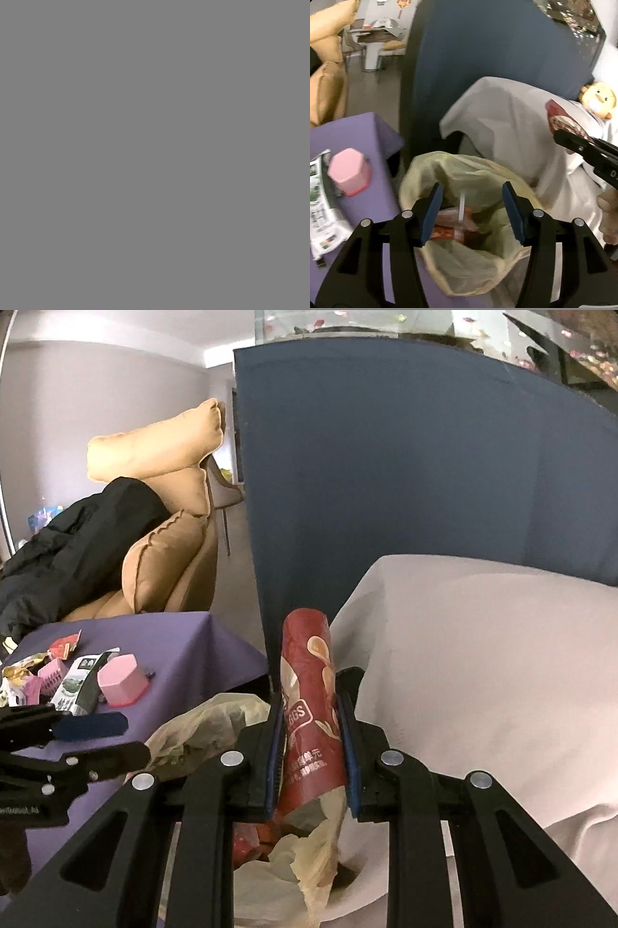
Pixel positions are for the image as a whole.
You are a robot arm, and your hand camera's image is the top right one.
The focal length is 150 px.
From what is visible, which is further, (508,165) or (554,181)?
(508,165)

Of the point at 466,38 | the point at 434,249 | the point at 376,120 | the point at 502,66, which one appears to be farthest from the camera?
the point at 502,66

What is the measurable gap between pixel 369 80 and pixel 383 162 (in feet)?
7.290

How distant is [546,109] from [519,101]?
0.107 m

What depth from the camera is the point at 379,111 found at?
122.8 centimetres

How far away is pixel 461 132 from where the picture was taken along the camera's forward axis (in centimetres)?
45.4

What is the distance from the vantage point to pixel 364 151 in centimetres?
21.7

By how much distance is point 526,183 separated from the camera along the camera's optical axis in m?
0.249

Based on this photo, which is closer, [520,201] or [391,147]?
[520,201]

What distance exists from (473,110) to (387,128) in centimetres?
24.1

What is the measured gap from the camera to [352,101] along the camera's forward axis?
1241 millimetres

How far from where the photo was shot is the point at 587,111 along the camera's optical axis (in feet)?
1.672

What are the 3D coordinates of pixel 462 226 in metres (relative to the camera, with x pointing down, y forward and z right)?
(0.144, 0.262, -0.004)

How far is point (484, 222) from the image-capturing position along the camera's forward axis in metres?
0.281

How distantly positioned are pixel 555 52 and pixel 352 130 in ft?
2.117

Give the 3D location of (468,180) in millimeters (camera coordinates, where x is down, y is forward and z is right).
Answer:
(52, 274, 9)

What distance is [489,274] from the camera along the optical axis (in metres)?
0.148
